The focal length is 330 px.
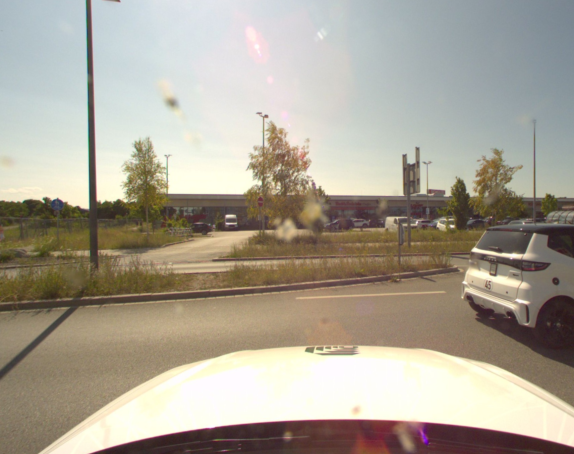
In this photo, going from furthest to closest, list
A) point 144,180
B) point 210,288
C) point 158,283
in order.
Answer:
point 144,180 > point 158,283 > point 210,288

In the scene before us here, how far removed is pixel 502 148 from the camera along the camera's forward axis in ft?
67.8

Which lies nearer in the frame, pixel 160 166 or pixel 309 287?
pixel 309 287

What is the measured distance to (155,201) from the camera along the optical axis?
73.0 feet

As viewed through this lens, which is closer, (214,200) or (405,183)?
(405,183)

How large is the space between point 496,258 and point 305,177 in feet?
59.5

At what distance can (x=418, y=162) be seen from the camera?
46.4 ft

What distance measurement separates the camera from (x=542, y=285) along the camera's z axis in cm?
353

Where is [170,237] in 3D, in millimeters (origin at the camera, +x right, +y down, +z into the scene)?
(-8614, 762, 26026)

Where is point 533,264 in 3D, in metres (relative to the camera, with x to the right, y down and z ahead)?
(2.95, 0.45, 3.55)

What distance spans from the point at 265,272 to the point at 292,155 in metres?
14.8

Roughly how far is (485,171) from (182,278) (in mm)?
21810

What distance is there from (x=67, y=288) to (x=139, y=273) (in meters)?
1.35

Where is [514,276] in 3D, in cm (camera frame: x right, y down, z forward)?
(269, 58, 354)

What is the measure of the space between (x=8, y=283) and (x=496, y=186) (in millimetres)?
24103

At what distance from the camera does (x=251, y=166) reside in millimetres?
21806

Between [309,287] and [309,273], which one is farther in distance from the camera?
[309,273]

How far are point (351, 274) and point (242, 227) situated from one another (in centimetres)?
5411

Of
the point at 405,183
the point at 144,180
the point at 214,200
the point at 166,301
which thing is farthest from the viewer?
the point at 214,200

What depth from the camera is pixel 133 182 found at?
2170cm

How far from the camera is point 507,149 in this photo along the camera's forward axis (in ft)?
59.9

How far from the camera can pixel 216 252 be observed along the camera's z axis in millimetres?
15549

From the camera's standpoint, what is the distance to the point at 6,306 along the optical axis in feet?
20.7
